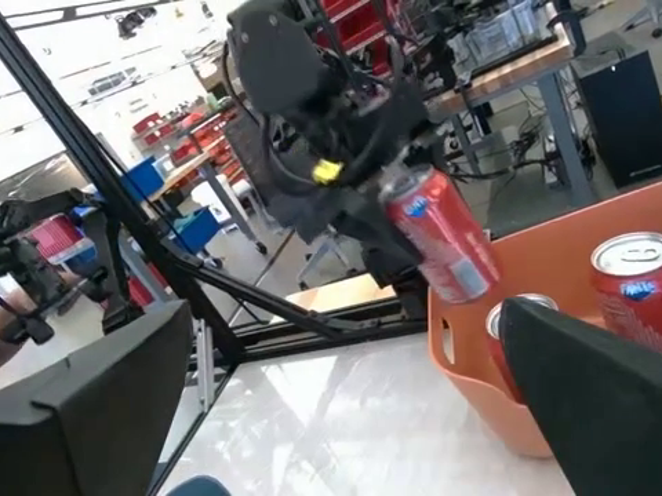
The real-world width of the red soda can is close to 1.9 inches.
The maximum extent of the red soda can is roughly 4.7 inches.
